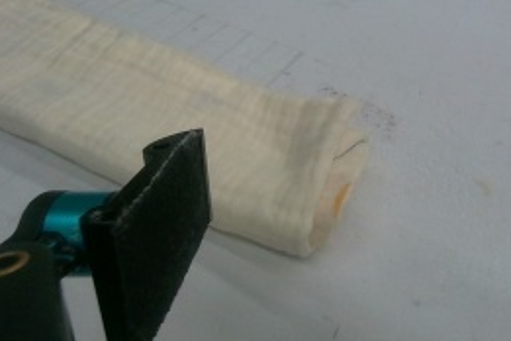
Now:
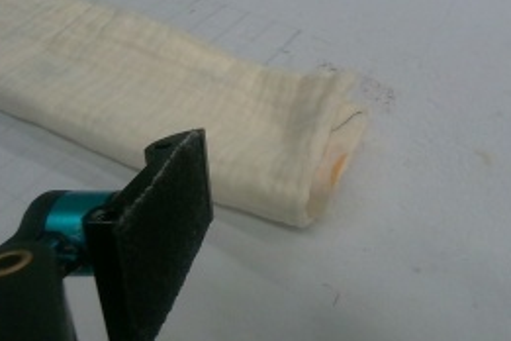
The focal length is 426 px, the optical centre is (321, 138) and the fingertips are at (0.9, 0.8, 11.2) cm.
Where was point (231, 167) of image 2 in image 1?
[234, 194]
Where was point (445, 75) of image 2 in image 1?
[445, 102]
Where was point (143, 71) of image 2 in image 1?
[146, 92]
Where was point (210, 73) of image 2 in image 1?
[212, 95]
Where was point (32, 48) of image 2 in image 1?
[33, 66]
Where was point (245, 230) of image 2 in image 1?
[247, 258]
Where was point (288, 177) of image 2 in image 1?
[292, 205]
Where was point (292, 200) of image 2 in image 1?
[295, 230]
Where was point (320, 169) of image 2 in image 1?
[323, 198]
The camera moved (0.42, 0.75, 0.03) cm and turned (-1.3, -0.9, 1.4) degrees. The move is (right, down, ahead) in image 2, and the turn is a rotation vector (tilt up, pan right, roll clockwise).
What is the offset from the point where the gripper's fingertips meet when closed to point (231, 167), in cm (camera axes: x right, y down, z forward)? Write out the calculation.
Same point in image 1: (234, 194)
Lens distortion: small
Without the rotation = (234, 194) rotated by (1.3, 0.9, -1.4) degrees = (242, 186)
Parallax in y = 186 - 167 = 19 px
Pixels from centre = 186 - 138 = 48 px
Depth = (focal length * move down - pixels from centre * move ahead) / parallax = (426 * 0.75 - 48 * 0.03) / 19 = (319.5 - 1.44) / 19 = 318.06 / 19 = 16.7 cm
Right of the camera = (x - centre x) * depth / focal length = (231 - 321) * 16.7 / 426 = -3.5 cm
Down from the camera = (y - centre y) * depth / focal length = (167 - 138) * 16.7 / 426 = 1.1 cm
Offset = (right, down, depth) - fingertips = (-3.5, 1.1, 16.7) - (0.9, 0.8, 11.2) = (-4.4, 0.3, 5.5) cm
Is that point where the fingertips would close? no
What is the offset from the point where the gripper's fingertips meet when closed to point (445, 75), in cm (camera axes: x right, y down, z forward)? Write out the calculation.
Same point in image 1: (445, 102)
Lens distortion: small
Without the rotation = (445, 102) rotated by (1.3, 0.9, -1.4) degrees = (452, 89)
Parallax in y = 89 - 75 = 14 px
Pixels from centre = 89 - 138 = -49 px
Depth = (focal length * move down - pixels from centre * move ahead) / parallax = (426 * 0.75 - (-49) * 0.03) / 14 = (319.5 - (-1.47)) / 14 = 320.97 / 14 = 22.9 cm
Right of the camera = (x - centre x) * depth / focal length = (445 - 321) * 22.9 / 426 = 6.7 cm
Down from the camera = (y - centre y) * depth / focal length = (75 - 138) * 22.9 / 426 = -3.4 cm
Offset = (right, down, depth) - fingertips = (6.7, -3.4, 22.9) - (0.9, 0.8, 11.2) = (5.8, -4.2, 11.7) cm
Is that point where the fingertips would close? no
